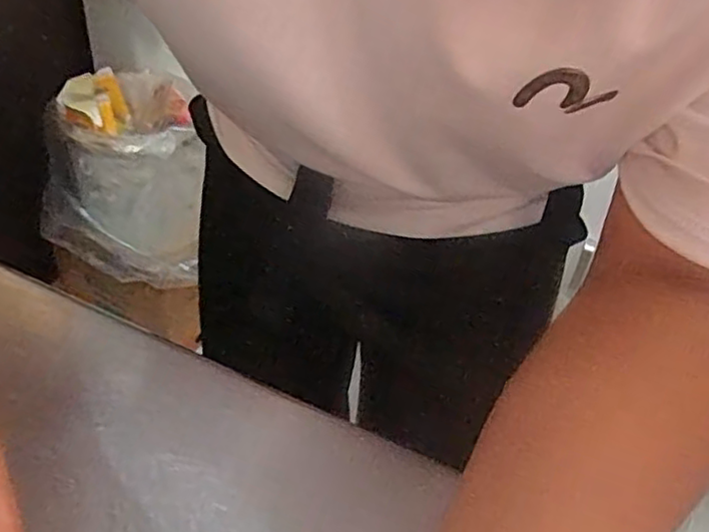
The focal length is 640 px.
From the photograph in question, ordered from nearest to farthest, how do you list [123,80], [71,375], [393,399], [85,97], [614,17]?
[614,17] → [71,375] → [393,399] → [85,97] → [123,80]

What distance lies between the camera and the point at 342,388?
0.481m

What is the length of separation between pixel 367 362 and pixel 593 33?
1.058ft

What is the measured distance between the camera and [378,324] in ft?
1.615

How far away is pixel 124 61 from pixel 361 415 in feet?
3.327

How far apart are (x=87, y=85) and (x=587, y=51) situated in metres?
1.094

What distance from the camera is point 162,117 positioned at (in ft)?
3.540

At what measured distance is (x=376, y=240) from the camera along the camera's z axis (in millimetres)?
510

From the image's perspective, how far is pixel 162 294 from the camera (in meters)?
1.222

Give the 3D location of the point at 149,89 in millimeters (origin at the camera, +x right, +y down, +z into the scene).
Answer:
(-390, -336, 1229)

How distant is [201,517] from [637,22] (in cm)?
23.1

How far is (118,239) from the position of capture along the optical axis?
1.096 metres

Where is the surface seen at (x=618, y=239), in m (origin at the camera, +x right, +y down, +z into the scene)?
(0.113, -0.011, 0.274)

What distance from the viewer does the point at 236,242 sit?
544 millimetres

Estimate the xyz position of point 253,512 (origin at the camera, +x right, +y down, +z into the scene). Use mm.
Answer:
(-39, 95, 250)

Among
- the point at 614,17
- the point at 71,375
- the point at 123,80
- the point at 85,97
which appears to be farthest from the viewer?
the point at 123,80

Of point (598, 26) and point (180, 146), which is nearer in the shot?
point (598, 26)

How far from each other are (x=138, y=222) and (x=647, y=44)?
100.3 cm

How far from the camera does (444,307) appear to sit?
48.7 cm

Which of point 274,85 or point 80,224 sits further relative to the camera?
point 80,224

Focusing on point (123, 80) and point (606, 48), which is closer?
point (606, 48)

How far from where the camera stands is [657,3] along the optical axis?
194 mm

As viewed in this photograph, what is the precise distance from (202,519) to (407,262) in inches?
11.48
